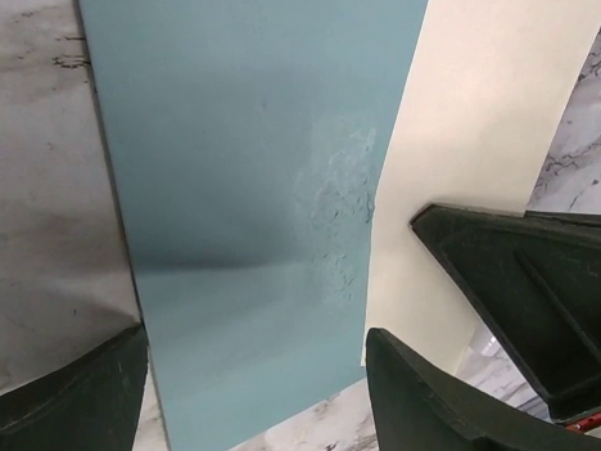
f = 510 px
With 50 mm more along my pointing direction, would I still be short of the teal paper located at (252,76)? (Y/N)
N
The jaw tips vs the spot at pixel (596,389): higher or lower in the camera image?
higher
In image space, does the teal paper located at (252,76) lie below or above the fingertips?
above
